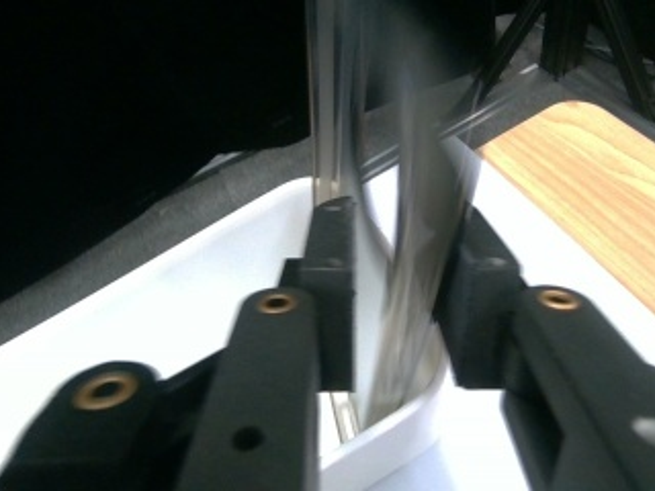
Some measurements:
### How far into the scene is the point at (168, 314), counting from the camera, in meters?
It's about 0.190 meters away.

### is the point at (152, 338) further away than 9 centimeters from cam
Yes

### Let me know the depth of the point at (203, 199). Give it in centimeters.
I'd say 128.4 centimeters.

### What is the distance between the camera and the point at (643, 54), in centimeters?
Its depth is about 102.0 centimeters.

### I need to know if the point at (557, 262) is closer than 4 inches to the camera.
No

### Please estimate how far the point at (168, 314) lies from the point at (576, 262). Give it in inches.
Just about 7.9 inches.

